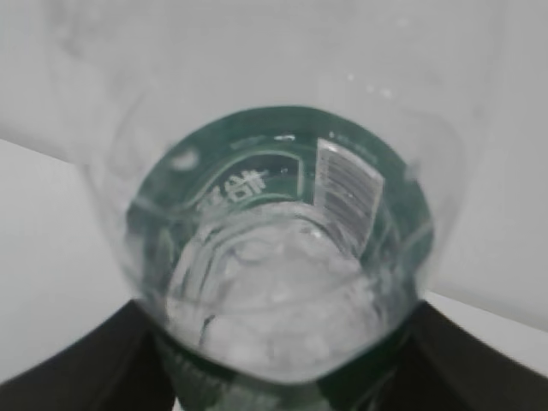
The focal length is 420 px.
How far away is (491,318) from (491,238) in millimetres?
78

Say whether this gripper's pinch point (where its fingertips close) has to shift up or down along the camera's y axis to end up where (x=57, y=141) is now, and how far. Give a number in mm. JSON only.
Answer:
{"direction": "up", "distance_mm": 77}

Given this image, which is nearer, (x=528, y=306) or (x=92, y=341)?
(x=92, y=341)

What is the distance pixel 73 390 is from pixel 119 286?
306mm

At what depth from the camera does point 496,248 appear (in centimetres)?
35.3

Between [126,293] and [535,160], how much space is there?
325mm

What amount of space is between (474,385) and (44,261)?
372 mm

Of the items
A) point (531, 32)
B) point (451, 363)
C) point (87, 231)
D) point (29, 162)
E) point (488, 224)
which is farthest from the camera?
point (29, 162)

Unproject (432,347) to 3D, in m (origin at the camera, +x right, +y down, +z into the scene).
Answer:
(0.028, 0.028, 0.077)

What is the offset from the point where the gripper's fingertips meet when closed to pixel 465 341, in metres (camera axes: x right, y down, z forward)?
(0.037, 0.003, -0.041)

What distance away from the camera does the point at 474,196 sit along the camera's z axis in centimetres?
33.1

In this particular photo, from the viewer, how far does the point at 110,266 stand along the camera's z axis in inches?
14.27

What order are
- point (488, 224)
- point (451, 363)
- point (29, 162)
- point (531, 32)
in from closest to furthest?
1. point (451, 363)
2. point (531, 32)
3. point (488, 224)
4. point (29, 162)

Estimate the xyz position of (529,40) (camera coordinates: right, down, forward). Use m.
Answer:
(0.163, -0.096, 0.272)

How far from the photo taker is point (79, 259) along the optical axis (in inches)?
14.33

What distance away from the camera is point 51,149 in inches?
18.19

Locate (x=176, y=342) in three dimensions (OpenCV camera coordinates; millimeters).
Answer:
(-24, 37, 102)

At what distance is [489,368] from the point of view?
0.070 m

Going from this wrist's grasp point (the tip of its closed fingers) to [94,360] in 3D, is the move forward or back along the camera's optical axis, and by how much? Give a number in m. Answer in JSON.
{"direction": "back", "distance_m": 0.050}

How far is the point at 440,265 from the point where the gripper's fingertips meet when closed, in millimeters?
304

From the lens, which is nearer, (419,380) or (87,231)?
(419,380)

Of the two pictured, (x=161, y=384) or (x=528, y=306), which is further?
(x=528, y=306)

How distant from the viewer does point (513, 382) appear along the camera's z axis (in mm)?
65

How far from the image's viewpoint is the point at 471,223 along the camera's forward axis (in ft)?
1.137

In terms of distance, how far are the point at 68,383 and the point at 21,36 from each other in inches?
16.25

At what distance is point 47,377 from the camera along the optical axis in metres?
0.066

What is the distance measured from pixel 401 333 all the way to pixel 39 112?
0.452 meters
